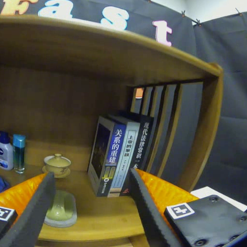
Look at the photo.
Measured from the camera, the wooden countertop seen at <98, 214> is 31.9 centimeters away.
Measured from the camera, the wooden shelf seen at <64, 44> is 19.8 centimeters away.
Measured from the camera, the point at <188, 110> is 112.6 centimeters away.
